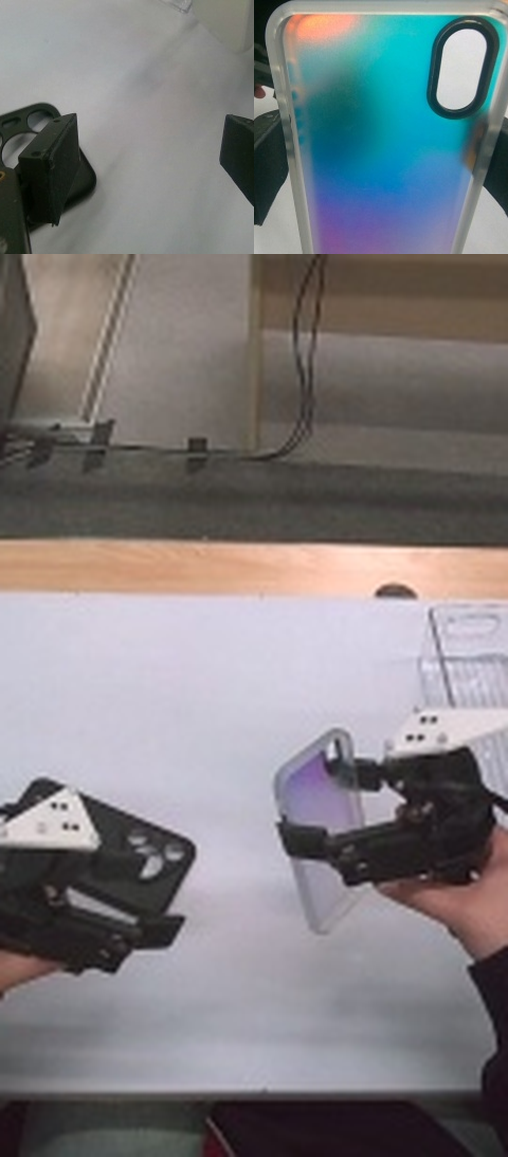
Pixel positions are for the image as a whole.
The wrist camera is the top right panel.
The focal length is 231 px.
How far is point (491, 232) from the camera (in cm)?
17.9
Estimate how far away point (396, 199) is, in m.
0.090
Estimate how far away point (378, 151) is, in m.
0.080
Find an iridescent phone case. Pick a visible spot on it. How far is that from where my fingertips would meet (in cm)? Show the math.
Where the fingertips would meet: at (378, 140), depth ≈ 11.2 cm
Iridescent phone case: at (385, 159), depth ≈ 8.2 cm
Forward = object depth − fingertip depth = 8.2 − 11.2 = -3.0 cm
Right of the fingertips ≈ 0.0 cm
Down from the fingertips ≈ 0.5 cm
Total distance = √(forward² + right² + down²) = √((-3.0)² + 0.0² + 0.5²) = 3.0 cm
